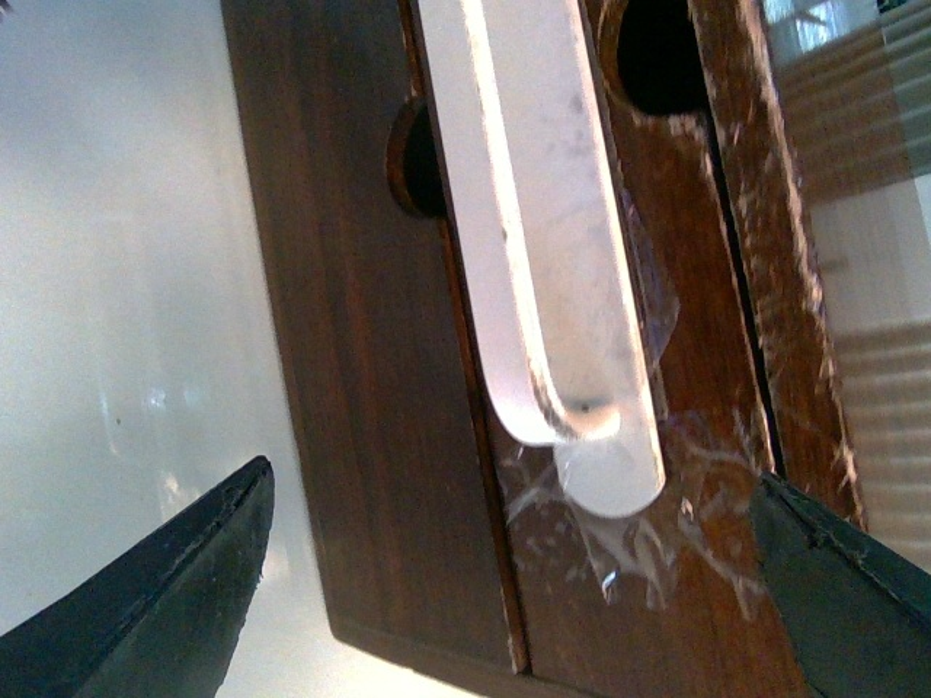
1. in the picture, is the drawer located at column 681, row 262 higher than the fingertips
Yes.
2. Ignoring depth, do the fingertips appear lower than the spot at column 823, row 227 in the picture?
Yes.
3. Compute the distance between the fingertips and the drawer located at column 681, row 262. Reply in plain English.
The straight-line distance between the gripper tips and the drawer located at column 681, row 262 is 0.067 m.
